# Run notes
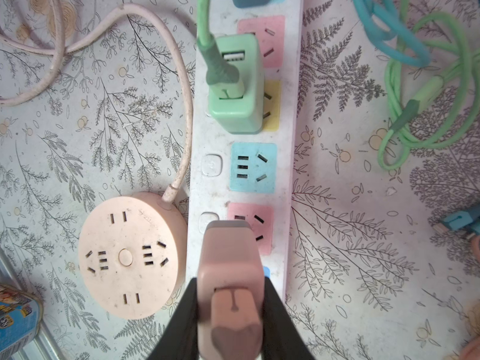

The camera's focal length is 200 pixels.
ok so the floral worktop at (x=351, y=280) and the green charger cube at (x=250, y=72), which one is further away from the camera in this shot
The floral worktop, it's more distant.
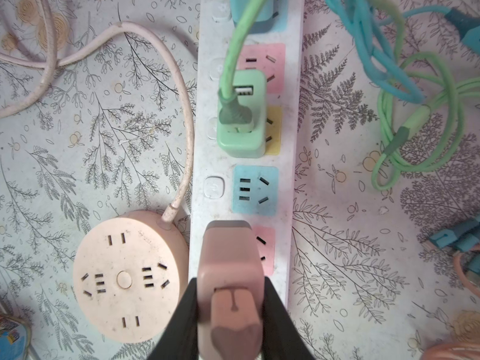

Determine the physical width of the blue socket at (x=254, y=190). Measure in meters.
That'd be about 0.033 metres.
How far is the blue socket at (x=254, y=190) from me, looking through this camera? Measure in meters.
It's about 0.151 metres away.
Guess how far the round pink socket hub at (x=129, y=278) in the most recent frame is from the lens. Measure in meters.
The round pink socket hub at (x=129, y=278) in the most recent frame sits about 0.171 metres away.
